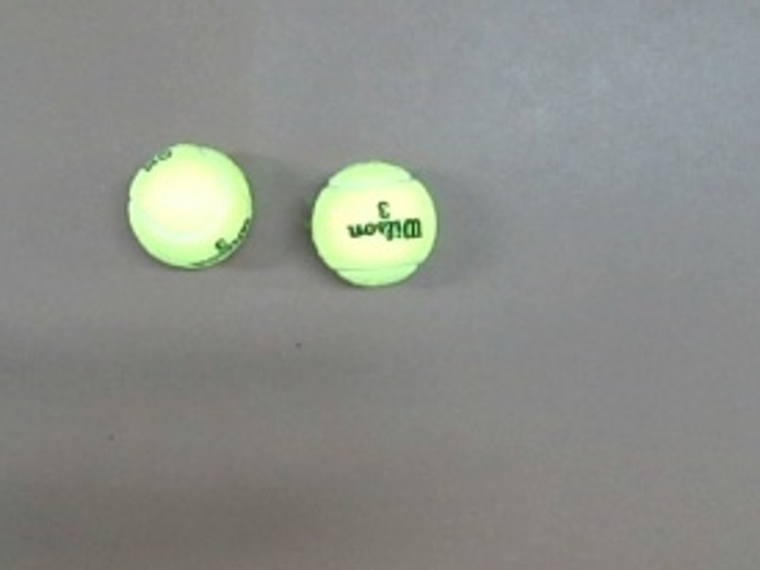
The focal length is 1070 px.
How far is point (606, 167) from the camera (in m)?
0.620
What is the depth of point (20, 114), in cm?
62.2
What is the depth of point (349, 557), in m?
0.660
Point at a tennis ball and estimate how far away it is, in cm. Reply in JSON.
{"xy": [192, 192], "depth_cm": 56.7}
